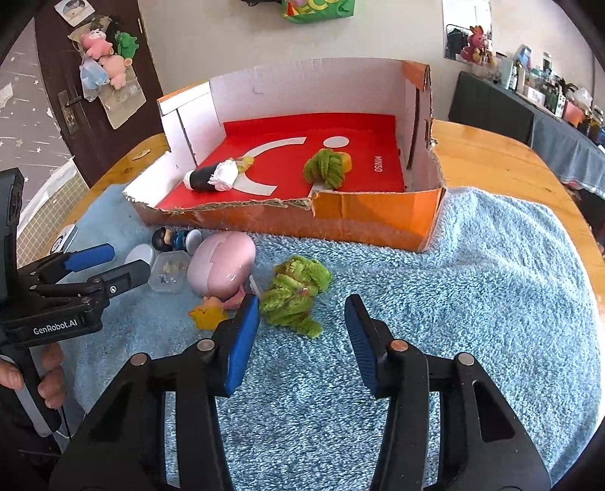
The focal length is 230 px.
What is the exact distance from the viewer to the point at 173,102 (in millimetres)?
223

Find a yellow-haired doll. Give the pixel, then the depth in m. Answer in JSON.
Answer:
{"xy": [209, 316], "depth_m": 0.126}

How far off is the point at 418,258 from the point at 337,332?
7.5cm

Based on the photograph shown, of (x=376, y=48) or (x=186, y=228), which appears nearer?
(x=186, y=228)

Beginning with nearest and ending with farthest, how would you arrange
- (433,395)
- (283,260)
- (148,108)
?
1. (433,395)
2. (283,260)
3. (148,108)

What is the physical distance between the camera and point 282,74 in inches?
10.18

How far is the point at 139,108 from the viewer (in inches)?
41.47

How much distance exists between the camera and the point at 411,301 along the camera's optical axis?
0.13 m

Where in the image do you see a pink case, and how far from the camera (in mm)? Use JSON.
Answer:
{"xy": [221, 262], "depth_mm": 142}

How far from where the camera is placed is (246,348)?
0.268 feet

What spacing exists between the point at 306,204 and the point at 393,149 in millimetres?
188

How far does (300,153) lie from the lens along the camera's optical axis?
26.8 cm

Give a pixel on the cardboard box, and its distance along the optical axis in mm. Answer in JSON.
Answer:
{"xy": [378, 215], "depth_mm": 127}

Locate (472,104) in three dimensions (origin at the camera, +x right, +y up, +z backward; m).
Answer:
(0.787, 0.627, -0.712)

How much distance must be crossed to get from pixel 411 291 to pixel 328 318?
2.13 inches

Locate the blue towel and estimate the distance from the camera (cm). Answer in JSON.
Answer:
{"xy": [472, 302], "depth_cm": 11.7}

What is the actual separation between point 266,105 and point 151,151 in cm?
33.3

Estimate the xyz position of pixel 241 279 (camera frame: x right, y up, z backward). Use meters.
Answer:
(-0.037, -0.024, -0.142)

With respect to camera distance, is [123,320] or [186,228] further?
[186,228]

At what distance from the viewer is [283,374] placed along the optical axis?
111 mm

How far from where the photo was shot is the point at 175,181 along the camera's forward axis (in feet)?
0.86
